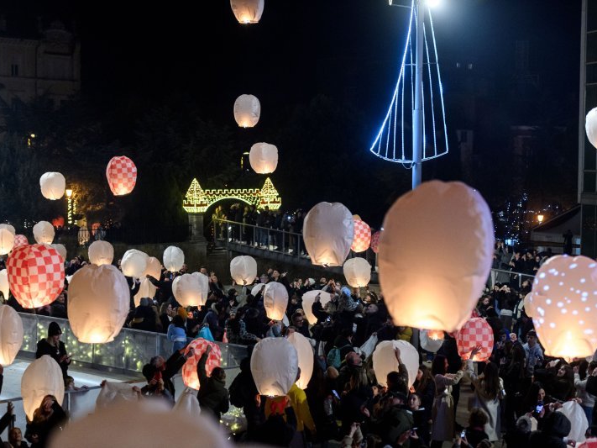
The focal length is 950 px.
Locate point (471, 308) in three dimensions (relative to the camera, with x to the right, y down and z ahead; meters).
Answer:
(1.22, 0.60, 6.73)

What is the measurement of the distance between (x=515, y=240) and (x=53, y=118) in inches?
761

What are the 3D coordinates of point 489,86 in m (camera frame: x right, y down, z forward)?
(11.61, -8.35, 57.79)

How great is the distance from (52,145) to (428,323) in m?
33.8

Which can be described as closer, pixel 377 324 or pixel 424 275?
pixel 424 275

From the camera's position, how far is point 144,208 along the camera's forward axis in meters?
34.7

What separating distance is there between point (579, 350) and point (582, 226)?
2149cm

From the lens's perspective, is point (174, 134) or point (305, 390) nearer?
point (305, 390)

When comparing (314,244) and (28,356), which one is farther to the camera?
(28,356)

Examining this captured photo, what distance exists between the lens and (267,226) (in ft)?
99.4

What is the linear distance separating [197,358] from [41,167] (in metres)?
27.3

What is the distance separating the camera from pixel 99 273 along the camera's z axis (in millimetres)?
10526

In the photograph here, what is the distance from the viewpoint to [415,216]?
6340 millimetres

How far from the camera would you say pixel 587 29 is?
2844 centimetres

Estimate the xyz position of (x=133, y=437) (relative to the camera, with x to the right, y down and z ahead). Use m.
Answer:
(-0.56, 0.73, 3.25)

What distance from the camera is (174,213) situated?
111 feet

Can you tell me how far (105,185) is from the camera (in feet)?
123

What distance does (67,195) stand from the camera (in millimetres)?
33884

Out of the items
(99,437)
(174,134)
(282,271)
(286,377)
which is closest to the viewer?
(99,437)

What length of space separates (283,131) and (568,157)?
62.7 ft

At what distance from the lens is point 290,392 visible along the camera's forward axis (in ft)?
32.6

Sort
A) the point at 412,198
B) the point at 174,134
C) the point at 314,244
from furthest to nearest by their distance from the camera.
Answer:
the point at 174,134
the point at 314,244
the point at 412,198

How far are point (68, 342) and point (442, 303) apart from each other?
1052cm
